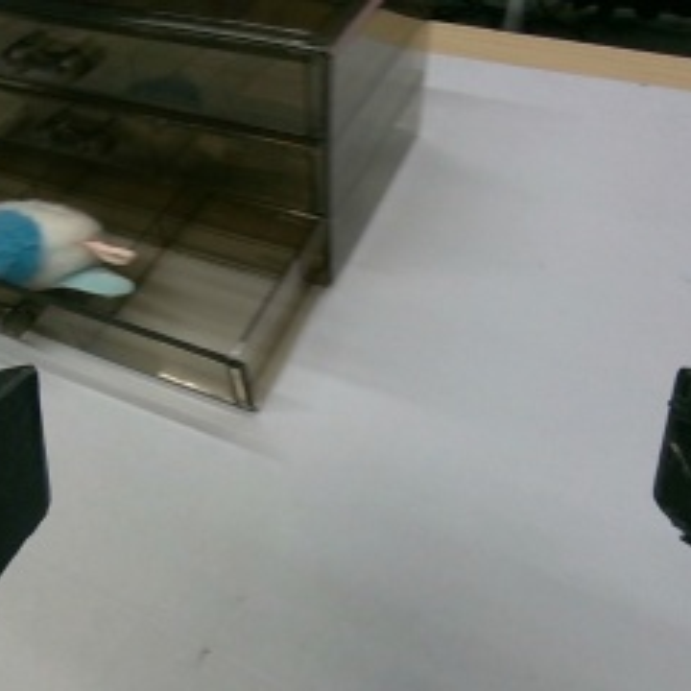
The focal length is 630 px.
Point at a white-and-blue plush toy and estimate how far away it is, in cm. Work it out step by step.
Position in the image: (27, 243)
Endpoints: (32, 289), (53, 205)
Size in the image = √((53 − 32)² + (289 − 205)²) = 87 px
True size ≈ 3.4 cm
Depth = focal length × true size ÷ size in the image = 630 × 3.4 ÷ 87 = 24.6 cm
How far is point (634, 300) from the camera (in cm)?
26.1
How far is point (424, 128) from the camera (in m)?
0.352
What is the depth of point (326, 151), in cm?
22.2
